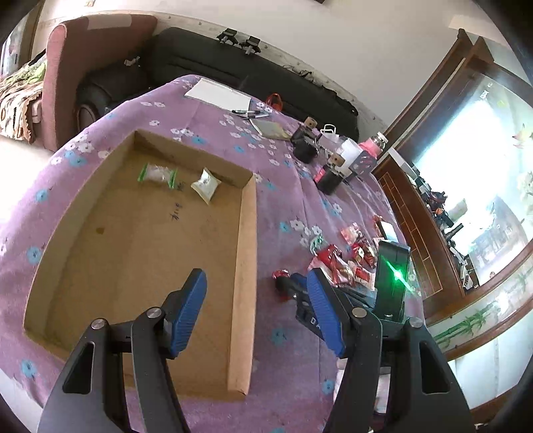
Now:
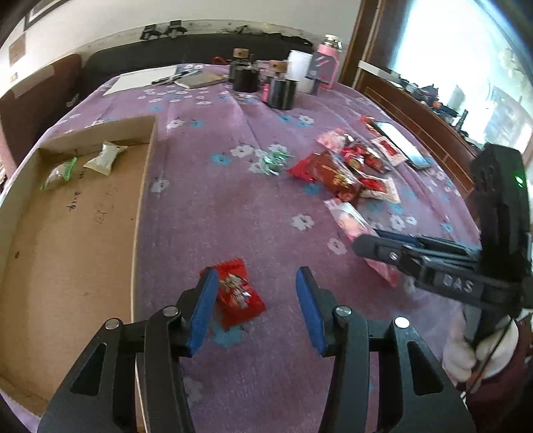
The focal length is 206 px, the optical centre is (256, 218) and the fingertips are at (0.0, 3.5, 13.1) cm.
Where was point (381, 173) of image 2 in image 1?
[371, 267]
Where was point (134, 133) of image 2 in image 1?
[231, 176]
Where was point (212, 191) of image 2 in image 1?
[278, 251]
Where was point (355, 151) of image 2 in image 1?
[361, 246]
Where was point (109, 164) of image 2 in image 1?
[210, 195]
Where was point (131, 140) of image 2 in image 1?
[227, 179]
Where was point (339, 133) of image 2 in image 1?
[355, 228]
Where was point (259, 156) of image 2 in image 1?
[307, 234]
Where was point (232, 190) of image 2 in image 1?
[289, 255]
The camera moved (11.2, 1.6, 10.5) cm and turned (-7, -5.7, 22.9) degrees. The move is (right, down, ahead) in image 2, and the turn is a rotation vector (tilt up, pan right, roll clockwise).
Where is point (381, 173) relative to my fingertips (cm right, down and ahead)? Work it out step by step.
In image 1: (371, 267)
Lens distortion: too large to triangulate
Depth ≈ 25.7 cm
Right of the camera ≈ 18.4 cm
Down from the camera ≈ -6.7 cm
From the fingertips = (right, down, depth) − fingertips = (18.4, -6.7, 25.7) − (0.0, 3.5, 13.1) = (18.4, -10.2, 12.6) cm
Between the fingers? no
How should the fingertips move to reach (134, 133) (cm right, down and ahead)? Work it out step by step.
In image 1: (231, 176)
Lens distortion: too large to triangulate
Depth ≈ 20.8 cm
Right of the camera ≈ -15.3 cm
Down from the camera ≈ -10.6 cm
From the fingertips = (right, down, depth) − fingertips = (-15.3, -10.6, 20.8) − (0.0, 3.5, 13.1) = (-15.3, -14.1, 7.7) cm
Between the fingers? no
